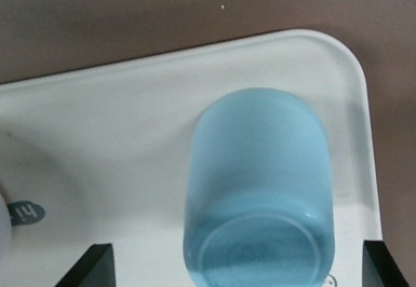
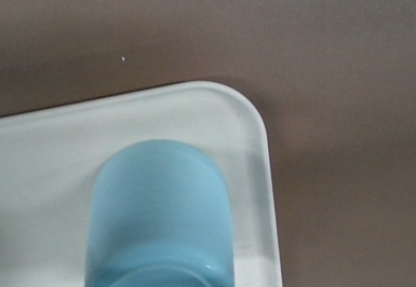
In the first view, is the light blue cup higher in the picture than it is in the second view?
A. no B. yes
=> B.
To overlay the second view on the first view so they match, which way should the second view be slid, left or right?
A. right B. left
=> A.
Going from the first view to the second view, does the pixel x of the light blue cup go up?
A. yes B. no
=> B.
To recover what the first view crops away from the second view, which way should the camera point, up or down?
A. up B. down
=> A.
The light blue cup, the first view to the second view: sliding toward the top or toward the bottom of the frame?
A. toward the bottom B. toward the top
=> A.
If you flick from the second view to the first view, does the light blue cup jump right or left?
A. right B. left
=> A.
